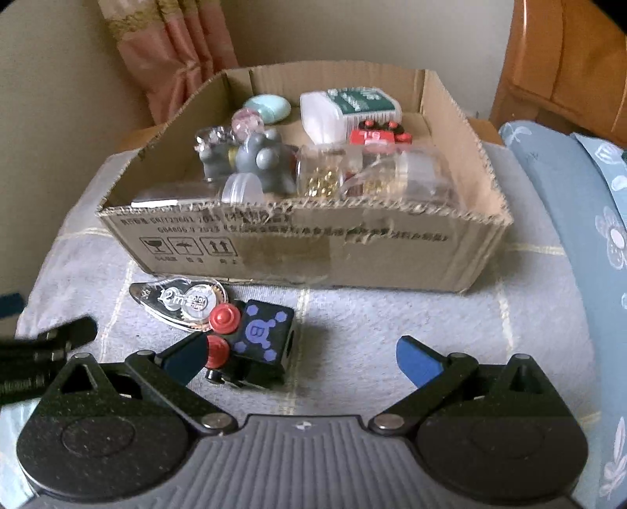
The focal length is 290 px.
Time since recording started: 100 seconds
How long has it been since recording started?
It has been 100 seconds since recording started.
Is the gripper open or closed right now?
Open
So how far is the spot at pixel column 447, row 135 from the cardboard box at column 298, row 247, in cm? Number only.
17.9
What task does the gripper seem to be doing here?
Probably sorting small items into a box
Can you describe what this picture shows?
A black gripper with blue tips reaches toward a cardboard box of small toys and bottles on a grey cloth, with a black toy with red wheels and a shiny oval item lying in front of the box.
